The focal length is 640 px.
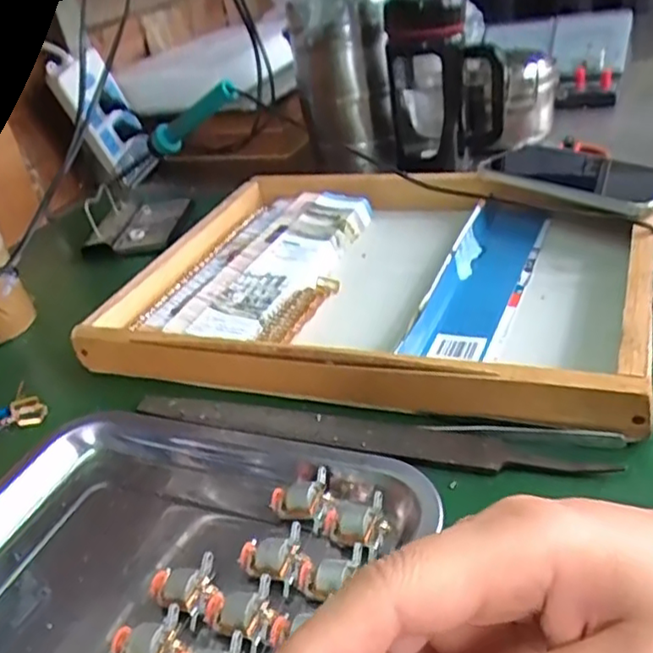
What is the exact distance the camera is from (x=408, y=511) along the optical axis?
0.322 m

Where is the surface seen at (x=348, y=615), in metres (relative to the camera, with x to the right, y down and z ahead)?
(0.005, 0.061, 0.136)

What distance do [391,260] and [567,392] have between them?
0.259 m

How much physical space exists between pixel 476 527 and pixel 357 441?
0.234 m

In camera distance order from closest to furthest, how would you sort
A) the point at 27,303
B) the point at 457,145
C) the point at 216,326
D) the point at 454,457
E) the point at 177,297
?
the point at 454,457, the point at 216,326, the point at 177,297, the point at 27,303, the point at 457,145

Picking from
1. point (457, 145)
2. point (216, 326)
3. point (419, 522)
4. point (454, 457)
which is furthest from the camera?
point (457, 145)

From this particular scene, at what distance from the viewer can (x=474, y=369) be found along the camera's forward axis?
36.8cm

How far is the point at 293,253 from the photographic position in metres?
0.564

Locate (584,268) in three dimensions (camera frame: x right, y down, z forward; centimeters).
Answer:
(20.3, -4.6, 50.5)

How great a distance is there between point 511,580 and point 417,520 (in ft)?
0.598

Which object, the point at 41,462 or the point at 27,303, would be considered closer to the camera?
the point at 41,462

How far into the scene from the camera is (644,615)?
14.2 cm

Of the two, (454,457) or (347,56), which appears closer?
(454,457)

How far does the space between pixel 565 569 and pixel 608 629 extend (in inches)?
0.76

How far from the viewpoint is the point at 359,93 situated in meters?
0.815

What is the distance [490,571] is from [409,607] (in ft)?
0.065

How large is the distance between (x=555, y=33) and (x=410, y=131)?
412 millimetres

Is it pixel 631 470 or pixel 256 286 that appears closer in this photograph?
pixel 631 470

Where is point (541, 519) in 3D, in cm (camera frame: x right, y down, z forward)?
(5.0, 4.5, 15.0)

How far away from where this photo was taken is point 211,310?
1.633 feet

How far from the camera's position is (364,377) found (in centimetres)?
39.6

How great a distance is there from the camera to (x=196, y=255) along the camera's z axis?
1.998ft

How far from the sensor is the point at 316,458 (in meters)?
0.360
